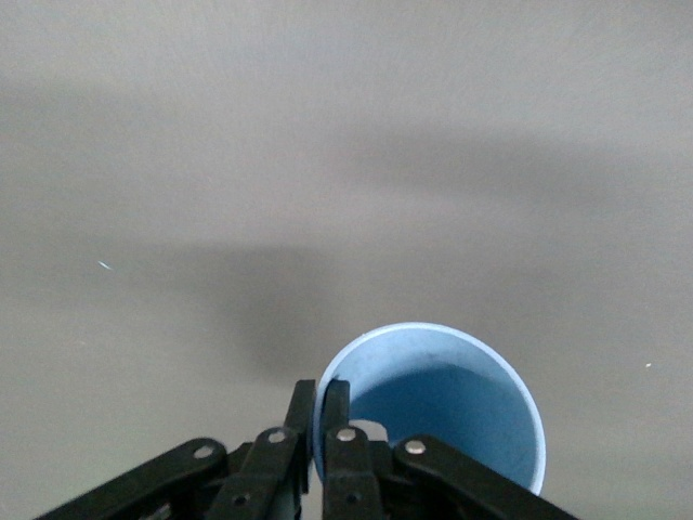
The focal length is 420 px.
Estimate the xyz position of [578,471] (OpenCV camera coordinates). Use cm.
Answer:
(21.5, 19.5, 39.1)

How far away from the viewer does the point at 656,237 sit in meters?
0.291

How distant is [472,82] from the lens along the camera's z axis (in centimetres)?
24.8

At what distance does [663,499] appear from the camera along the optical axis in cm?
40.6

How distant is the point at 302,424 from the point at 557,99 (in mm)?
239

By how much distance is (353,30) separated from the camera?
0.237m

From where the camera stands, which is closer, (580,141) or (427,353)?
(427,353)

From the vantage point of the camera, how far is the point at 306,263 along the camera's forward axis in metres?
0.300

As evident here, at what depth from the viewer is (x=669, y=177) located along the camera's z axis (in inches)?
10.72

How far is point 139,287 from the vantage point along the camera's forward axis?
0.309 m

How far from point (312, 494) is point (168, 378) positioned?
18.0 centimetres

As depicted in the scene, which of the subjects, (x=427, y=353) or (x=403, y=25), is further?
(x=403, y=25)

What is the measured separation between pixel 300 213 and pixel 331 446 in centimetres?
19.1

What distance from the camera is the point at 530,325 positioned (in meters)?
0.322

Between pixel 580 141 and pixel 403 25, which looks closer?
pixel 403 25

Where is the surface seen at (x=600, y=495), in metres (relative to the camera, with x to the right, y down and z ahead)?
(0.244, 0.225, 0.406)

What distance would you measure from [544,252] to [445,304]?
0.078 m
